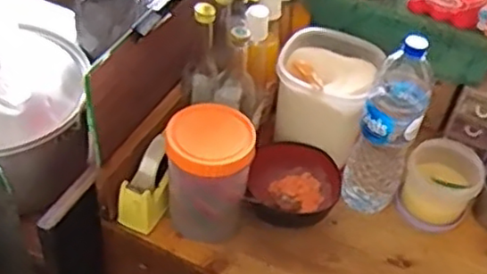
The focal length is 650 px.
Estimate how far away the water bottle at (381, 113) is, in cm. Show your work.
Edge pixels: (421, 35), (357, 212)
Actual span ≈ 28.6 cm
Apparent span = sqrt((421 - 357)^2 + (212 - 35)^2) = 188 px
Distance from the camera = focal length * actual span / apparent span = 650 * 28.6 / 188 = 98.9 cm
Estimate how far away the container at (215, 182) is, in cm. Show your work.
Edge pixels: (209, 102), (209, 243)
Actual span ≈ 21.0 cm
Apparent span = 243 - 102 = 141 px
Distance from the camera = focal length * actual span / apparent span = 650 * 21.0 / 141 = 96.8 cm
